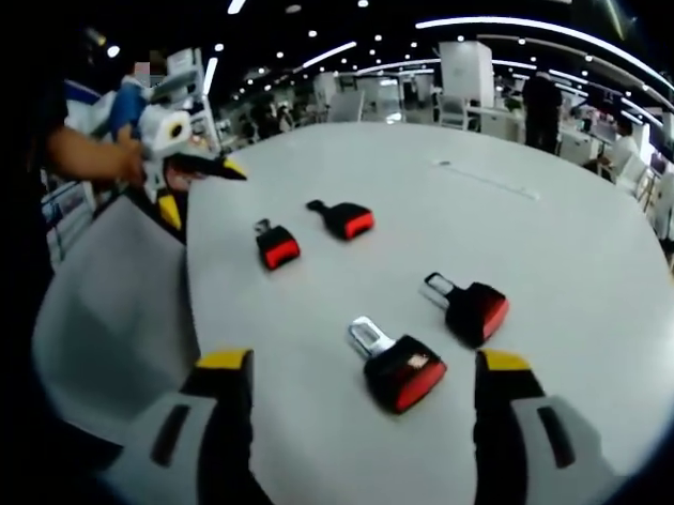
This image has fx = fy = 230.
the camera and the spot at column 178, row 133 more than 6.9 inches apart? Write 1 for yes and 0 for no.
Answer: 1
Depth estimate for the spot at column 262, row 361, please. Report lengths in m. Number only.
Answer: 0.190
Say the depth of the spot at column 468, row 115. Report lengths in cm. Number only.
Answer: 234.9
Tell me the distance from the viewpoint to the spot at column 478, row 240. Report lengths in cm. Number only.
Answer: 26.0
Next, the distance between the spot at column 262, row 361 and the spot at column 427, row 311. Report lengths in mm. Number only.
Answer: 165
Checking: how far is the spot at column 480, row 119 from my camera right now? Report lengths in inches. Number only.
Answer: 89.8
